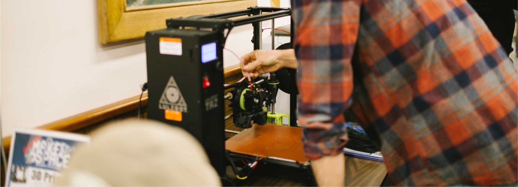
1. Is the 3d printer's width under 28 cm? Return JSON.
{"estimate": false}
